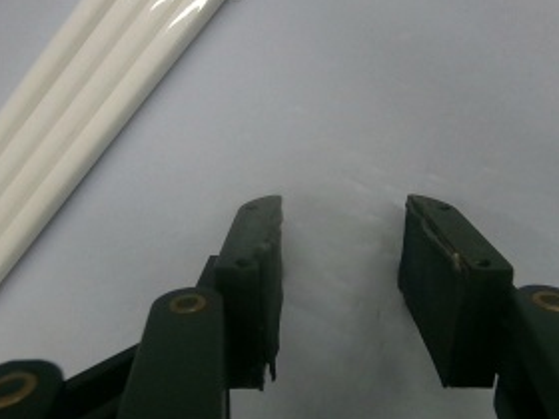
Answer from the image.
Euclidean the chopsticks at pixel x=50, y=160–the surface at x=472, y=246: 4.0 in
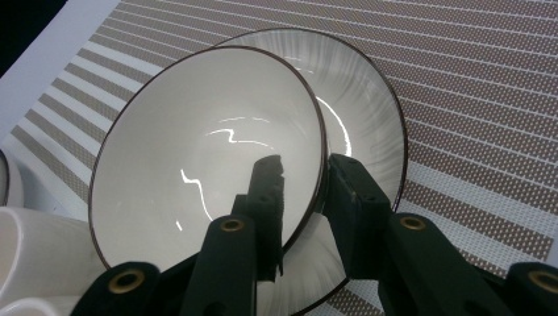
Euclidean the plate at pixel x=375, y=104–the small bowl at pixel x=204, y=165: 4.4 in
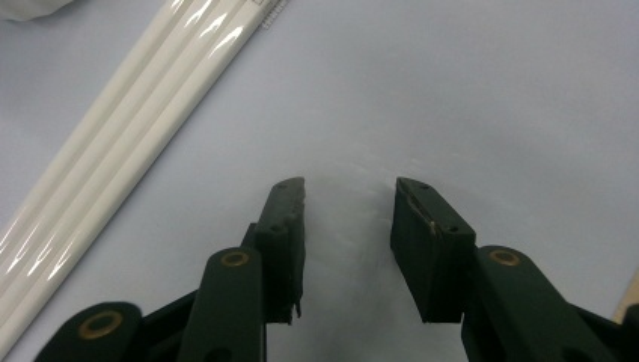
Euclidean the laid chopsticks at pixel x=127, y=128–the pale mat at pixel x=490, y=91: 5.0 in
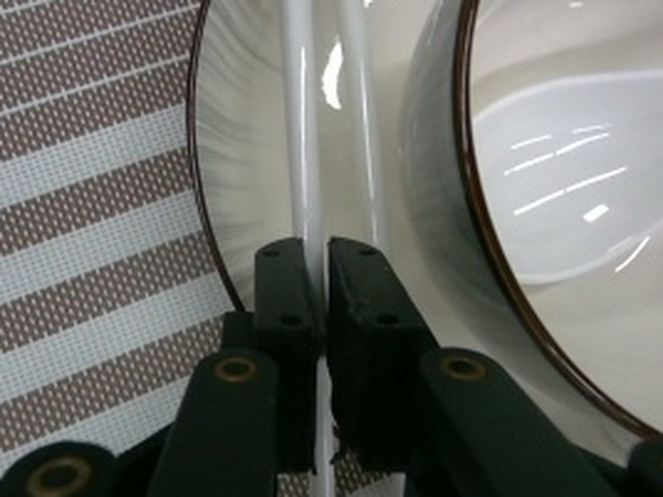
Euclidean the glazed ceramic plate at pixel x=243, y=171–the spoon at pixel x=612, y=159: 3.1 in
